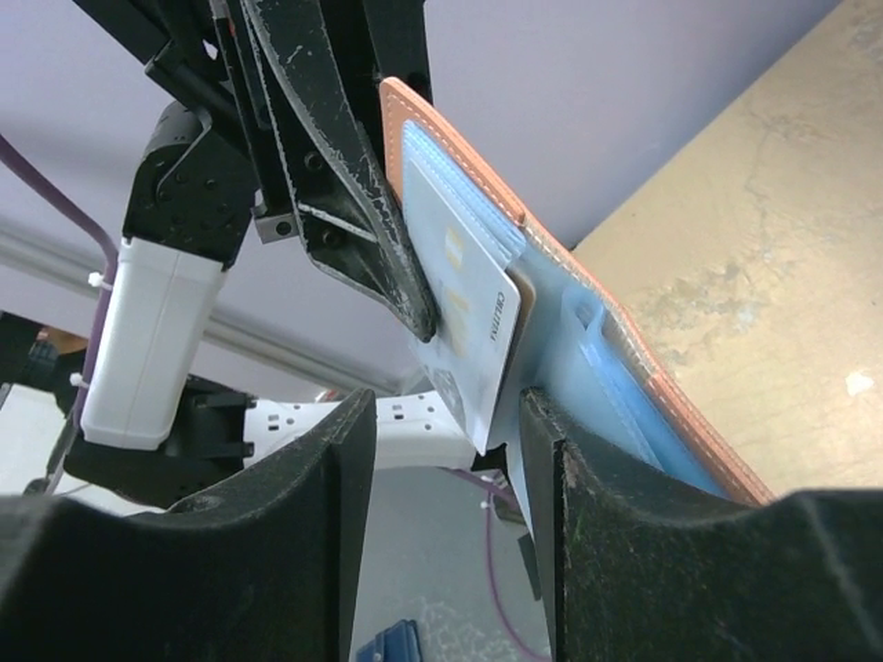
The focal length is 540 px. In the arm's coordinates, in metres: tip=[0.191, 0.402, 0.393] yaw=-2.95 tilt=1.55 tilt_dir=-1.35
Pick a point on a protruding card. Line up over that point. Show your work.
Protruding card: pixel (468, 297)
Going straight down, the gripper lands at: (487, 415)
Offset right in the image ≈ 0.018 m (measured parallel to the ground, though from here the point appears left of the landing spot)
Offset up in the image ≈ 0.019 m
Image right, in the arm's axes = (cos(yaw), sin(yaw)) = (cos(-2.95), sin(-2.95)) = (-0.982, -0.190)
Image up, in the arm's axes = (-sin(yaw), cos(yaw)) = (0.190, -0.982)
Move = offset right · image right + offset up · image up = 0.018 · (-0.982, -0.190) + 0.019 · (0.190, -0.982) = (-0.014, -0.022) m
Target = tip + move = (0.191, 0.402) + (-0.014, -0.022) = (0.177, 0.380) m
Length of the move = √((-0.014)² + (-0.022)²) = 0.026 m
Lined up before moving (within 0.02 m)? 0.026 ≥ 0.02, so no
